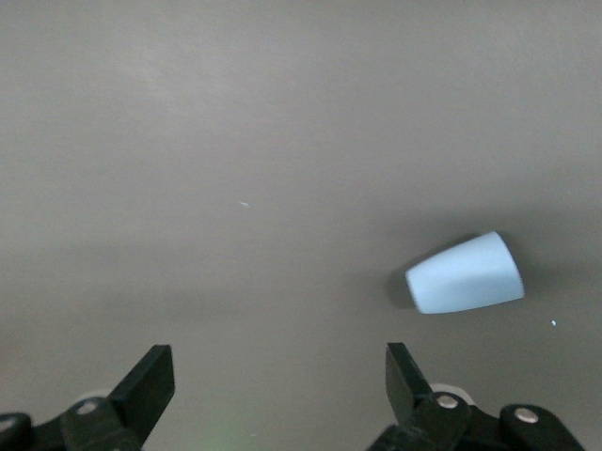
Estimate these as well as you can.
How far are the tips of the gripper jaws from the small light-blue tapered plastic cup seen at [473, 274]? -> Roughly 29.4 centimetres.
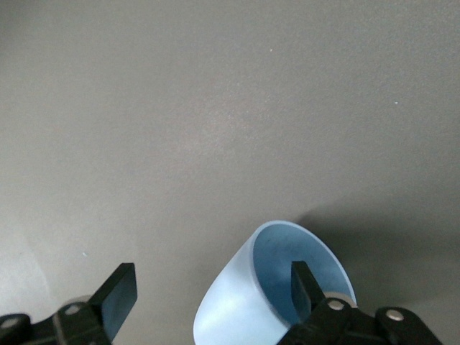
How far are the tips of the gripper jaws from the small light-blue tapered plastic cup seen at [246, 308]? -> Roughly 3.0 centimetres.
